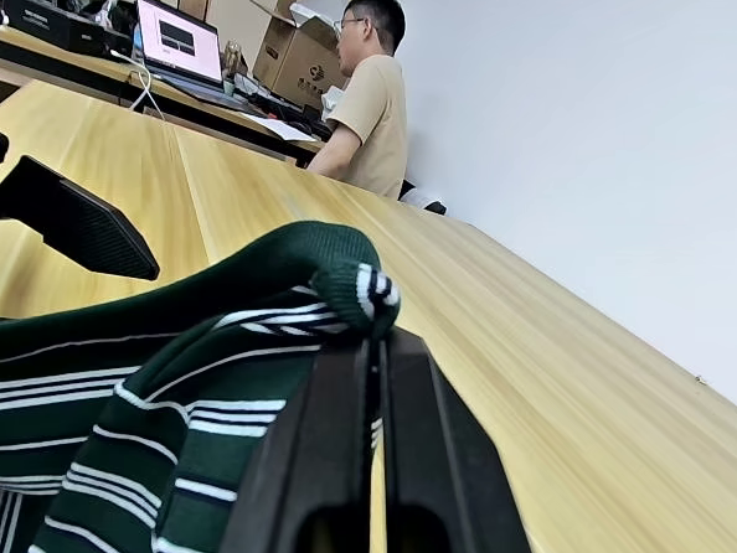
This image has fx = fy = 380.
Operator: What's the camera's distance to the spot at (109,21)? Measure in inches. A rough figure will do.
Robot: 47 in
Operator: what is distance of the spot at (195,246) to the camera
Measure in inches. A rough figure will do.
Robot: 15 in
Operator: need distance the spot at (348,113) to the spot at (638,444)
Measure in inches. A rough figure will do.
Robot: 37 in
